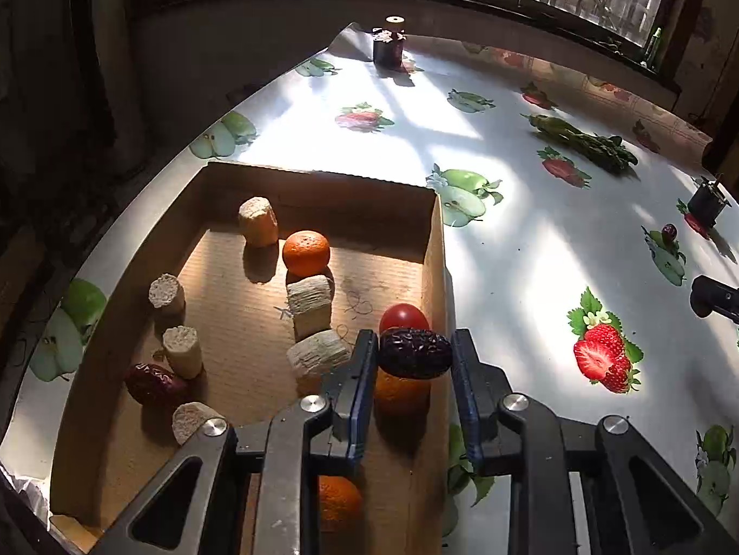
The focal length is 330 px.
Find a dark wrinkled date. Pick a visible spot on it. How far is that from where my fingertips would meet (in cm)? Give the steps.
Where the fingertips would meet: at (413, 339), depth ≈ 13.1 cm
Dark wrinkled date: at (411, 352), depth ≈ 11.0 cm
Forward = object depth - fingertip depth = 11.0 - 13.1 = -2.1 cm
Right of the fingertips ≈ -0.1 cm
Down from the fingertips ≈ -0.1 cm
Distance = √(forward² + right² + down²) = √((-2.1)² + (-0.1)² + (-0.1)²) = 2.1 cm
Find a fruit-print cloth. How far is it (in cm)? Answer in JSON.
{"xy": [525, 252], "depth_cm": 27.2}
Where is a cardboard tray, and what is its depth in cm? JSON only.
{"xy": [384, 230], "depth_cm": 25.9}
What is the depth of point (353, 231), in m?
0.253
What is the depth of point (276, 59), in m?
1.165
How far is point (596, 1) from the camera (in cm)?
90.4
